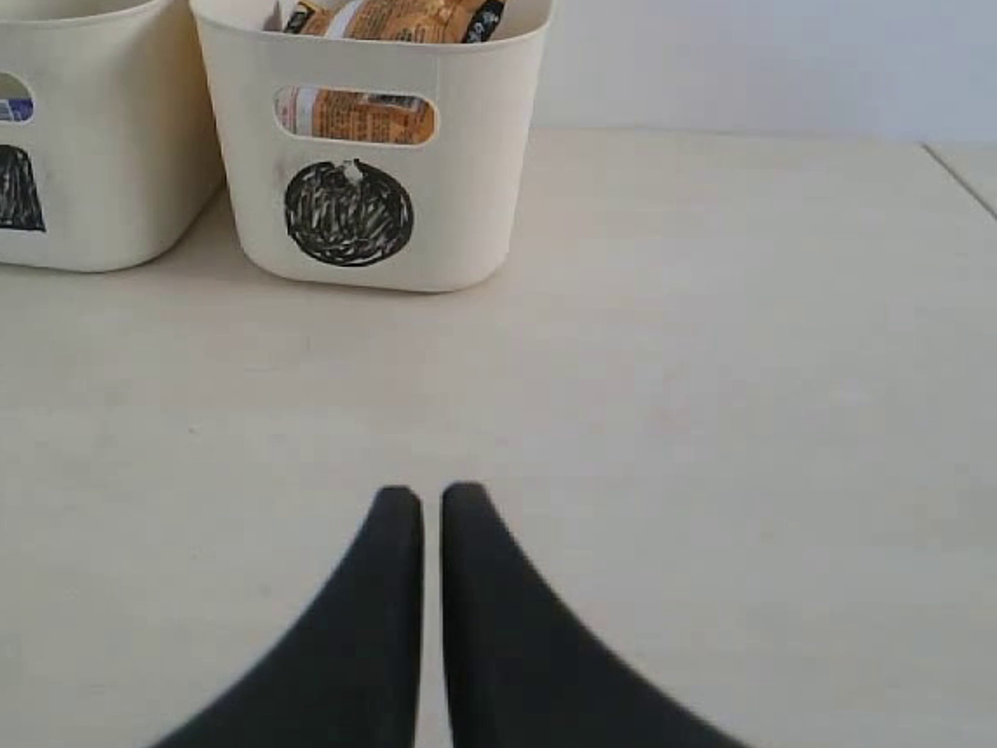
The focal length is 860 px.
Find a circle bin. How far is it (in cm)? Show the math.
Pixel: (448, 189)
Endpoints: (217, 111), (532, 111)
Size in the image = 532 - 217 = 315 px
Real size: about 15.6 cm
Depth = focal length * real size / size in the image = 860 * 15.6 / 315 = 42.6 cm
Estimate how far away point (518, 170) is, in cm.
45.9
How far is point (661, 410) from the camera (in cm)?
40.8
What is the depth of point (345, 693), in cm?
6.9
